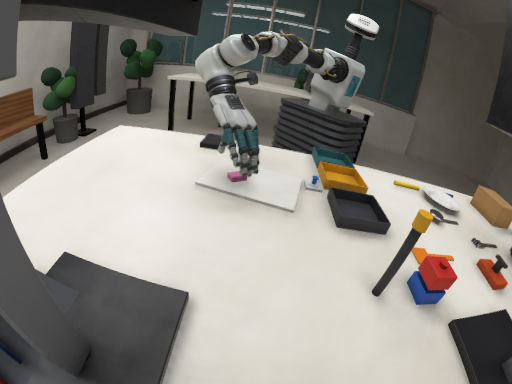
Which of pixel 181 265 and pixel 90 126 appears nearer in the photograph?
pixel 181 265

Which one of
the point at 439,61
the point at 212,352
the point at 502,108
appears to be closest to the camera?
the point at 212,352

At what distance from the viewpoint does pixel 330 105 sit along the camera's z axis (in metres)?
1.09

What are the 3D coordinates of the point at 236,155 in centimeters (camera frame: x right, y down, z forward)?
(-3.6, -6.8, 44.6)

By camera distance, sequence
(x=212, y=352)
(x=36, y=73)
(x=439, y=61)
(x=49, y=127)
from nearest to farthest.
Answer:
1. (x=212, y=352)
2. (x=36, y=73)
3. (x=49, y=127)
4. (x=439, y=61)

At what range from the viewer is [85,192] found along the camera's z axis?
1.366 feet

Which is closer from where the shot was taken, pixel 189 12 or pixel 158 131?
pixel 189 12

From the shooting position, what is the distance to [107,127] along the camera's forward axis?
2.94 m

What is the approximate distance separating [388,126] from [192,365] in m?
4.87

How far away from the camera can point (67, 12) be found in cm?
9.5

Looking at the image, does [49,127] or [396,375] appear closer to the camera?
[396,375]

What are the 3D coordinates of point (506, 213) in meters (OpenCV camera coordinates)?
(0.952, 0.082, 0.560)

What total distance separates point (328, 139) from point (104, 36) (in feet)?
10.27

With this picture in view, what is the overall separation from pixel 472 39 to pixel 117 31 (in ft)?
23.60

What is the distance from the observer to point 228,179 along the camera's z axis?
54.5 centimetres

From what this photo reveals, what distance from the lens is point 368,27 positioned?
32.17 inches

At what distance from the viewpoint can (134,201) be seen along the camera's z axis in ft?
1.40

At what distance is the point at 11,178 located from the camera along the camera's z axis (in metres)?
1.49

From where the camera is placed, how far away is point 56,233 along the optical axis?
304 millimetres

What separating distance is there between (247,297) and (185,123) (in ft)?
11.71

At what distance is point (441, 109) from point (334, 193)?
5253 millimetres

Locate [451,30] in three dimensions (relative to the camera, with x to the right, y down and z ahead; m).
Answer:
(3.970, -3.280, 2.955)

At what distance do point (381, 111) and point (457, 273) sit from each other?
14.365ft
